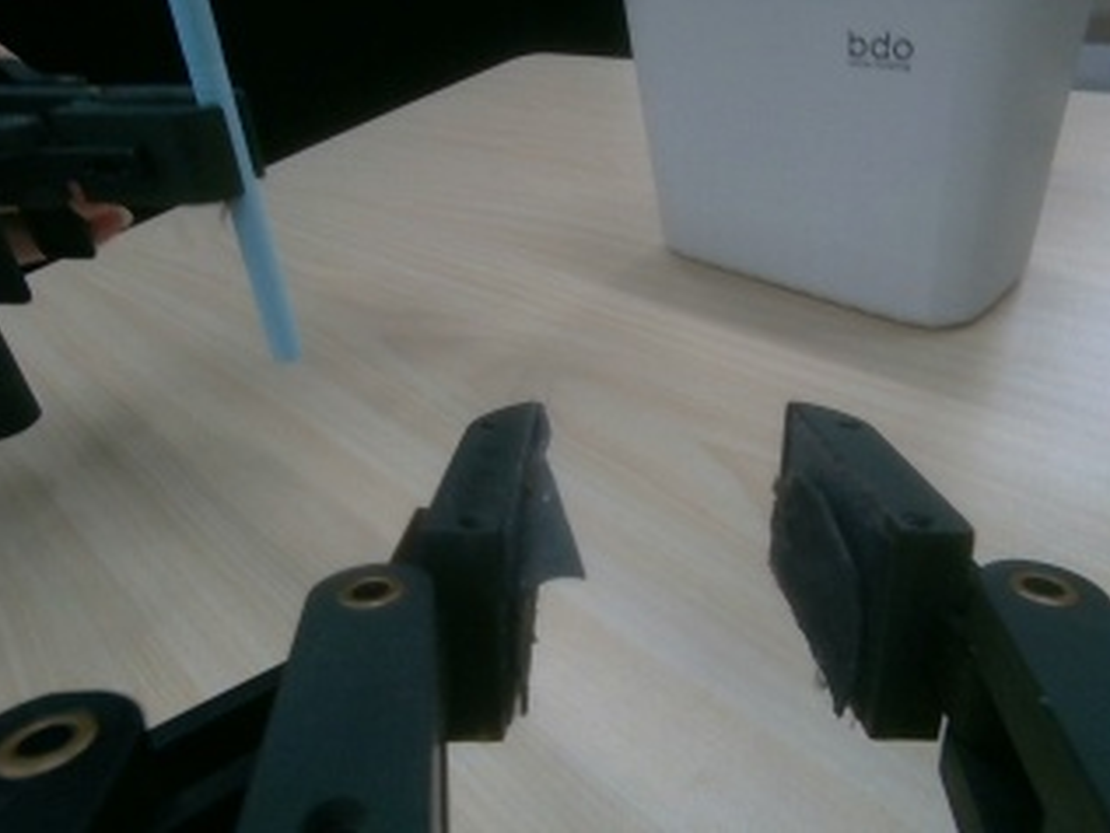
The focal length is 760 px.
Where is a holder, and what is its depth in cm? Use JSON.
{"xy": [859, 138], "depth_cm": 24.1}
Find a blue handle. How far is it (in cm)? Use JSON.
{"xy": [239, 204], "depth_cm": 19.7}
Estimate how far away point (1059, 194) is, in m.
0.329
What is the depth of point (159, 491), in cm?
27.7
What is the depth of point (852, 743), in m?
0.166
